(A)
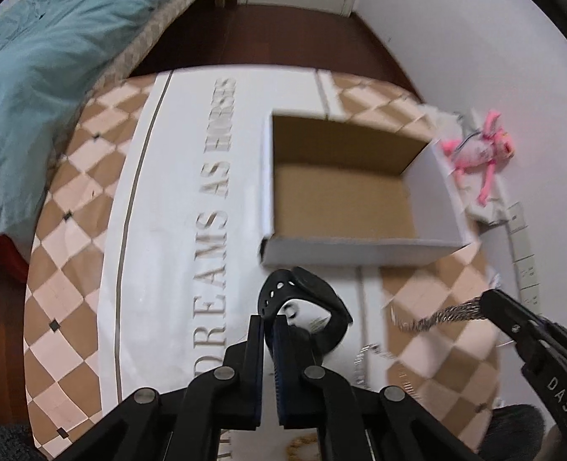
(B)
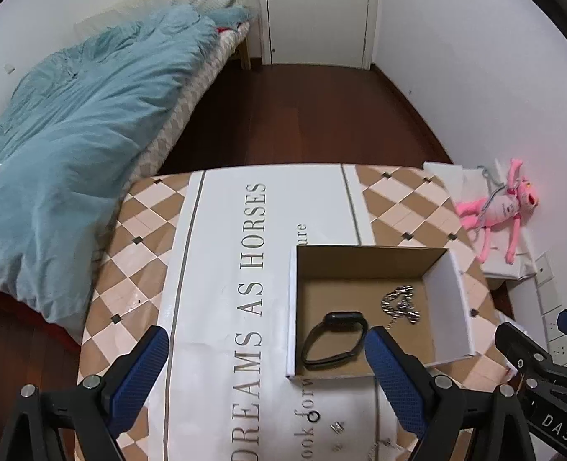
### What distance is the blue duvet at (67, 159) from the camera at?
It's roughly 252 mm from the lens.

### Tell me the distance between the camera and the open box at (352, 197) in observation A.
263 mm, roughly.

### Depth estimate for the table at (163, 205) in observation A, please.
Depth: 231 mm.

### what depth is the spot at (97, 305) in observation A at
I'd say 183 mm.

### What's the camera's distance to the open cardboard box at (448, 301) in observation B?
I'd estimate 228 mm.

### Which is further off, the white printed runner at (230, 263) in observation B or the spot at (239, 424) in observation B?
The more distant is the white printed runner at (230, 263) in observation B.

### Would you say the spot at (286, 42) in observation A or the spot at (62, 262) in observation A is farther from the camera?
The spot at (286, 42) in observation A is the farther one.

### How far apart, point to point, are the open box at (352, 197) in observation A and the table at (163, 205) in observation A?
I get 191 mm.

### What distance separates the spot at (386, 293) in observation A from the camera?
Its depth is about 229 mm.

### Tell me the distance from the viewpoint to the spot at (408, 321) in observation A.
The camera is 221 mm from the spot at (408, 321) in observation A.

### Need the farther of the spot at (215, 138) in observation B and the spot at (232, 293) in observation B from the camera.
The spot at (215, 138) in observation B is further.

